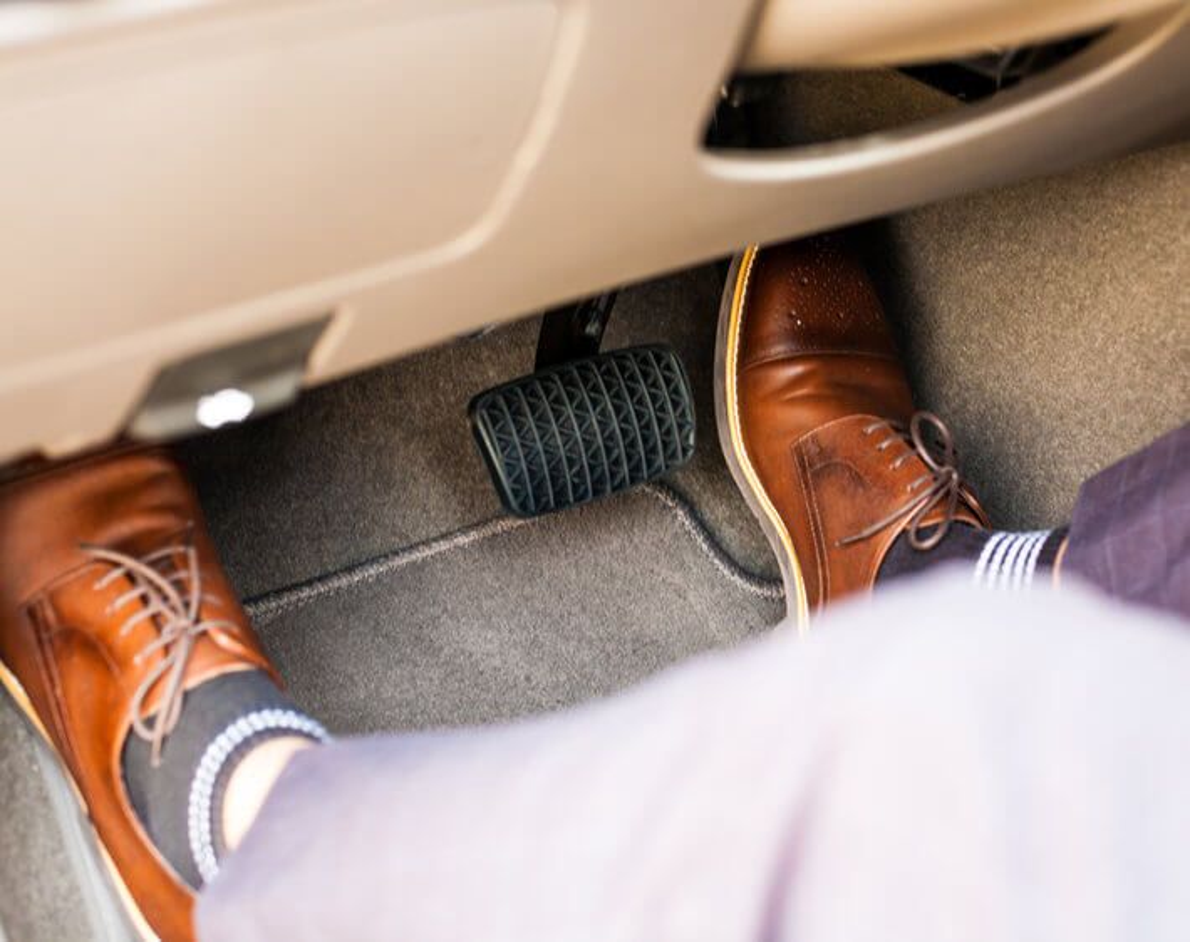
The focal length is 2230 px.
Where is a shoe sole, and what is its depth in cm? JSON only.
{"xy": [738, 439], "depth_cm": 125.4}
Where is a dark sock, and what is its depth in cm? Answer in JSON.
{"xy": [205, 765], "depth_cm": 103.2}
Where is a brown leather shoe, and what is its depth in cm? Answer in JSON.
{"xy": [827, 421], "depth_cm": 124.3}
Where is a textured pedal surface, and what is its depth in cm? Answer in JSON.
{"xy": [585, 428], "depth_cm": 118.2}
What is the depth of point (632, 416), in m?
1.194
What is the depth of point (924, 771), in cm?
71.1
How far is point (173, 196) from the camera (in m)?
0.827
